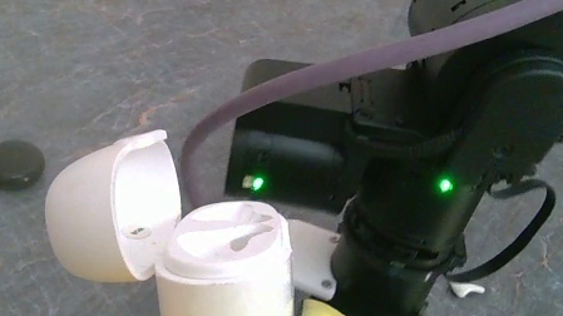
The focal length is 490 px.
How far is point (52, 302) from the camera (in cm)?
34.9
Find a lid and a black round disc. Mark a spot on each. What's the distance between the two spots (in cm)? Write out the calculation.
Lid: at (113, 203), depth: about 6.8 cm
Black round disc: at (13, 162), depth: about 41.1 cm
Offset across the image: about 15.8 cm
Depth offset = 41.1 - 6.8 = 34.3 cm
Distance = sqrt(offset across the image^2 + depth offset^2) = sqrt(15.8^2 + 34.3^2) = 37.8 cm
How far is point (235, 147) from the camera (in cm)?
22.5
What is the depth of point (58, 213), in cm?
7.1
